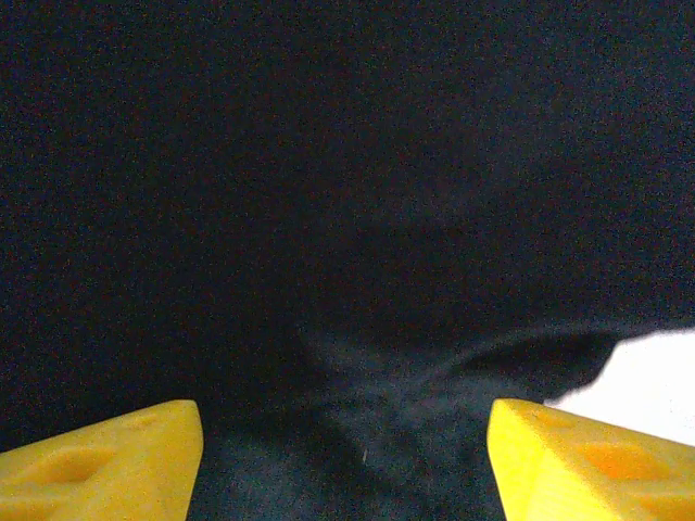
How far is point (507, 90) from me, looking through this camera?
A) 18.1 cm
B) 11.6 cm
B) 11.6 cm
How far is point (647, 341) from me, looking through this camera?
A) 16.2 cm
B) 32.8 cm
C) 8.0 cm
A) 16.2 cm
How far is point (89, 492) from me, looking through this camera?
A) 8.2 cm
B) 5.8 cm
B) 5.8 cm
How far is point (128, 416) from me, looking through this camera?
A) 59.9 cm
B) 30.8 cm
C) 8.1 cm
D) 15.8 cm
C) 8.1 cm
How far is point (340, 353) from me, looking through this camera?
A) 41.4 cm
B) 6.1 cm
C) 21.8 cm
D) 11.5 cm
D) 11.5 cm
How far is point (138, 148) from me, looking through this camera?
A) 15.6 cm
B) 3.2 cm
C) 9.2 cm
D) 5.4 cm
C) 9.2 cm
Could you check if point (124, 469) is closer to the camera than 12 cm?
A) No
B) Yes
B) Yes
